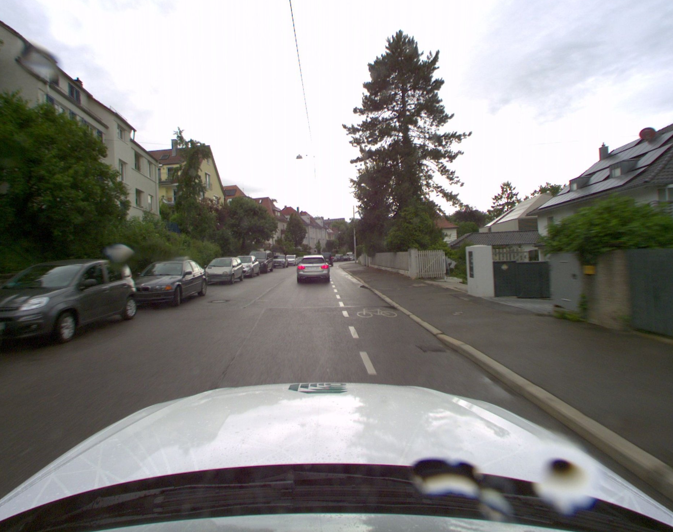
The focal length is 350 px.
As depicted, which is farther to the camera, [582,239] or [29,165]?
[29,165]

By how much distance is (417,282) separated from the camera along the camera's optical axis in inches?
644

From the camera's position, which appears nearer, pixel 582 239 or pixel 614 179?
pixel 582 239

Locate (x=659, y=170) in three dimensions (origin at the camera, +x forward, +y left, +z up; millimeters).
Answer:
(20021, -17269, 5116)

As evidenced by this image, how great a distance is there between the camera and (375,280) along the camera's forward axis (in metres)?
18.7

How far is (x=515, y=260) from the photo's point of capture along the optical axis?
11.4 metres

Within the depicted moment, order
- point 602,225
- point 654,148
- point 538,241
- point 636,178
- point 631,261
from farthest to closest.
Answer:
point 654,148, point 636,178, point 538,241, point 602,225, point 631,261

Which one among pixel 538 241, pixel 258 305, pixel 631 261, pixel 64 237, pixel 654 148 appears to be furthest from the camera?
pixel 654 148

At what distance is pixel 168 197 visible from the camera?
141ft

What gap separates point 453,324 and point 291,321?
345cm

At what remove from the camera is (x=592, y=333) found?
5.84m

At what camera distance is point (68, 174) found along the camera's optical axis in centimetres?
1103

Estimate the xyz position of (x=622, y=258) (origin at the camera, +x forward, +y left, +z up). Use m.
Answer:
(5.88, -4.48, 0.13)

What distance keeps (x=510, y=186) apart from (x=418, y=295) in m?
76.6

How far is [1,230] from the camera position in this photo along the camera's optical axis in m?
11.3

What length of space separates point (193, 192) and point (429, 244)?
21.0 m

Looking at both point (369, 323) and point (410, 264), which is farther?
point (410, 264)

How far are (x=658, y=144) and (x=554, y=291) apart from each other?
23.5m

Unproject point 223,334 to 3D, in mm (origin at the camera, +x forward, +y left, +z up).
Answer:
(6788, 2231, -1310)

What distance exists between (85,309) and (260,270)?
20.1 meters

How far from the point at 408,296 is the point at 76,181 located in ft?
39.8

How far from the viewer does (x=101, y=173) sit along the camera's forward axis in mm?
12784

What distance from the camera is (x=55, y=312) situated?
6.06 metres
